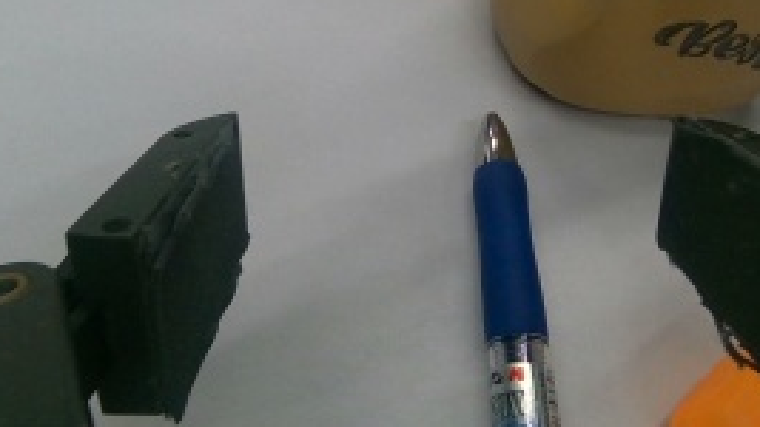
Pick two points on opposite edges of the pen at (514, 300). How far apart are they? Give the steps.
Physical size ≈ 1.1 cm
Opposite edges: (485, 303), (542, 298)
Size in pixels = √((542 - 485)² + (303 - 298)²) = 57 px
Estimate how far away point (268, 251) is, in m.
0.126
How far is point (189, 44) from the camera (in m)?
0.155
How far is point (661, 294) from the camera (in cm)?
13.4
